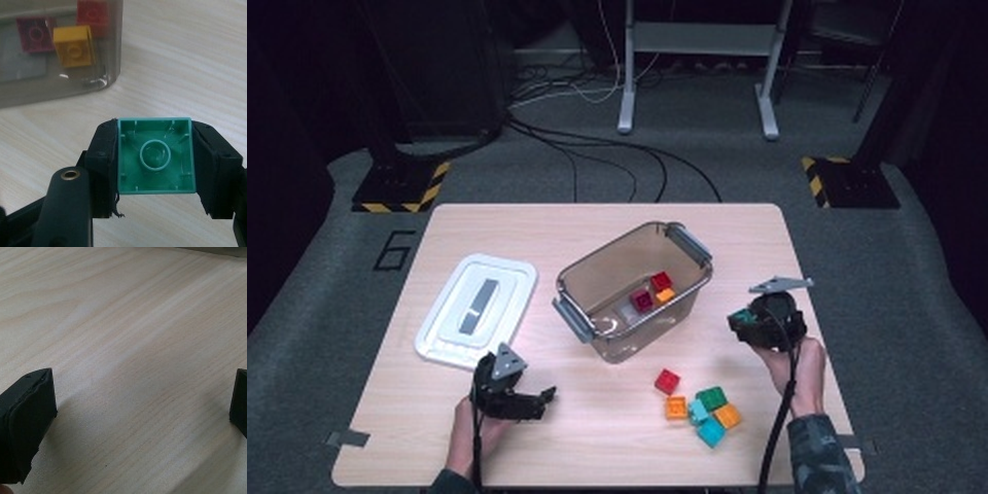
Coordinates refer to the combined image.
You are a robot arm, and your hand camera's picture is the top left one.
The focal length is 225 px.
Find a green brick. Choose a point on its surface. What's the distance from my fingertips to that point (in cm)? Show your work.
Where the fingertips would meet: pixel (152, 136), depth ≈ 11.2 cm
Green brick: pixel (155, 155), depth ≈ 9.4 cm
Ahead = object depth - fingertip depth = 9.4 - 11.2 = -1.8 cm
Right of the fingertips ≈ 0.0 cm
Down from the fingertips ≈ 0.7 cm
Straight-line distance = √(ahead² + right² + down²) = √((-1.8)² + 0.0² + 0.7²) = 1.9 cm
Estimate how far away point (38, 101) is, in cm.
21.2
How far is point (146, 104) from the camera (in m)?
0.211
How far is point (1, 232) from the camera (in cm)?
5.5
